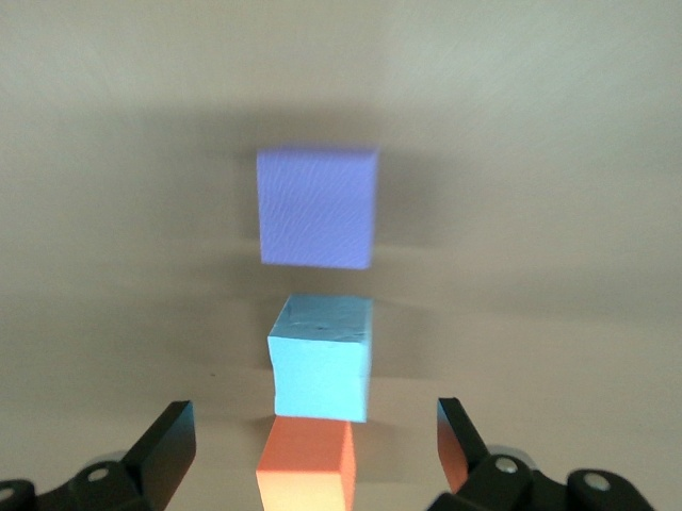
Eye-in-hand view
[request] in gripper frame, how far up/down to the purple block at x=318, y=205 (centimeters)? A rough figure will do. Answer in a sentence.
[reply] The up/down move of the end effector in its own frame that lines it up with the purple block at x=318, y=205 is 8 cm up.
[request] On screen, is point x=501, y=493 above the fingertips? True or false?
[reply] False.
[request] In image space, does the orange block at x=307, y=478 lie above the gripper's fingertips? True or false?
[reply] False.
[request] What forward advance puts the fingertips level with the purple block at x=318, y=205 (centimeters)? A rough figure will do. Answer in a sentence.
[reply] Depth-wise, along the approach, the purple block at x=318, y=205 lies in front of the fingers by 6 cm.
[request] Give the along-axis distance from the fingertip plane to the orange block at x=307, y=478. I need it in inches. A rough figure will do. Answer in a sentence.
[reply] The gripper's remaining advance to be level with the orange block at x=307, y=478 is 4 in.
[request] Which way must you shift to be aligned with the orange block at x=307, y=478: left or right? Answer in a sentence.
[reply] For alignment with the orange block at x=307, y=478, the direction of travel is left.
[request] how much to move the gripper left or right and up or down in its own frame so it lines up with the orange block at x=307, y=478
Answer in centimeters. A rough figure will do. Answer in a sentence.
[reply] To center the orange block at x=307, y=478 on the tool axis, the gripper moves 1 cm left and 11 cm down.
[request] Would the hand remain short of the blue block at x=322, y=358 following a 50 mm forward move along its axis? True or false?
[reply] True
